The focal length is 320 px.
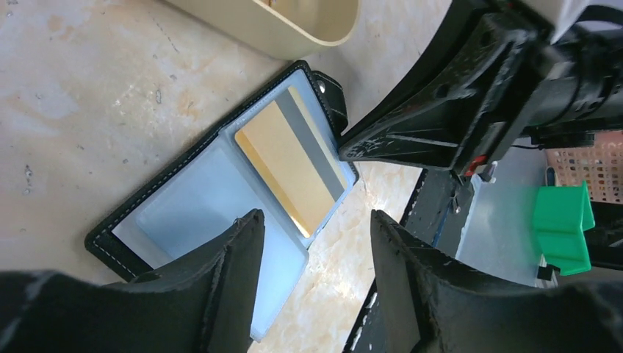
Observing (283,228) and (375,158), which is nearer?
(283,228)

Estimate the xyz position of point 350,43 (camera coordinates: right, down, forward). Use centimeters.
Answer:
(2.7, -10.7, 25.6)

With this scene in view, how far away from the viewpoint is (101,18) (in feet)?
0.450

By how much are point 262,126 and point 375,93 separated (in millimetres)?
138

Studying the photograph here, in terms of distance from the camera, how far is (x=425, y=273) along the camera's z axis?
78mm

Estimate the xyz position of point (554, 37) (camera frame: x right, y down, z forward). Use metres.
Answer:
(0.117, -0.069, 0.155)

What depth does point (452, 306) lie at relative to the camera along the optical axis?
0.059 meters

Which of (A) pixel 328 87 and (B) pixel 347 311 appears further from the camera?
(B) pixel 347 311

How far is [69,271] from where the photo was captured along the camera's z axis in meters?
0.130

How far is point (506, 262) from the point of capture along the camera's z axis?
1.728ft

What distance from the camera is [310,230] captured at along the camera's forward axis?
8.16 inches

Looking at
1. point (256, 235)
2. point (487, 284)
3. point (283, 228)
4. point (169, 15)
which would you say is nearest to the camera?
point (487, 284)

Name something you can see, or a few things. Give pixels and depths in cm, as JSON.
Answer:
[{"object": "orange-yellow credit card", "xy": [290, 165], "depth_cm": 19.4}, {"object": "silvery blue inner panel", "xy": [198, 207], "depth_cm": 15.6}]

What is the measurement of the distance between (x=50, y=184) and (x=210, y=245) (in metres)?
0.080

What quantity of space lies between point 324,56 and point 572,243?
66.9 centimetres

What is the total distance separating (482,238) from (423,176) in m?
0.184

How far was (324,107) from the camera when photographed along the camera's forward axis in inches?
8.45

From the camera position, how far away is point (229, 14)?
15.3 cm
